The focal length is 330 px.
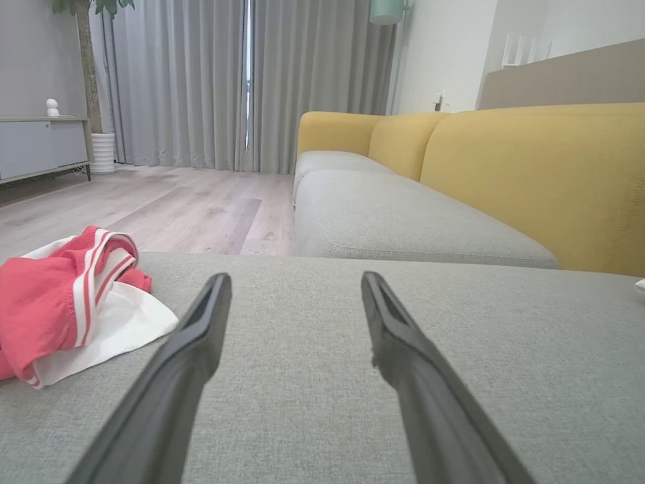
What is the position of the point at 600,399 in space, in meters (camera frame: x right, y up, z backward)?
(0.222, -0.126, -0.265)

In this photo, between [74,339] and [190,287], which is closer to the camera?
[74,339]

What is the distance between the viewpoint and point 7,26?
2022 millimetres

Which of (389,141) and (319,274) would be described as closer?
(319,274)

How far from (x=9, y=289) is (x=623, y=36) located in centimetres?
195.0

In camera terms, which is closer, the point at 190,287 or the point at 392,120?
the point at 190,287

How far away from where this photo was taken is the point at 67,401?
20.9 cm

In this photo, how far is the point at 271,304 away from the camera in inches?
13.65

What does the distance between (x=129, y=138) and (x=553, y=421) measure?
418.0cm

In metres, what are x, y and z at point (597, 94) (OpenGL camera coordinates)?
(0.907, 0.487, -1.138)

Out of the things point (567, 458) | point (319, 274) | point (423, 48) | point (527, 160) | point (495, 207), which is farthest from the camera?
point (423, 48)

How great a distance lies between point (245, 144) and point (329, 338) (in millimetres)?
3652

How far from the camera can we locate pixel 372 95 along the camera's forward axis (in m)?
3.64

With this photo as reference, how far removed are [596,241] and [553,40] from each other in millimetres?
1465

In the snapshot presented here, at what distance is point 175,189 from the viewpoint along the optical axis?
251.7 centimetres

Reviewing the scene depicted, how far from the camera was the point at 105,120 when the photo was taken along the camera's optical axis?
11.118 ft

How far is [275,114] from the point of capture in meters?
3.59

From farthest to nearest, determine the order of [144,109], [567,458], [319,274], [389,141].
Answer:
[144,109], [389,141], [319,274], [567,458]

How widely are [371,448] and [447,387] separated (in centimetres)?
17.5

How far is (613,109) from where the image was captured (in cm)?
78.0

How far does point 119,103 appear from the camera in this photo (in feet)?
11.05

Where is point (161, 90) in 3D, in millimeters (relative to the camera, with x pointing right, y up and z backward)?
(-1702, 1612, -3387)

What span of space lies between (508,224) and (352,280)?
31.28 inches
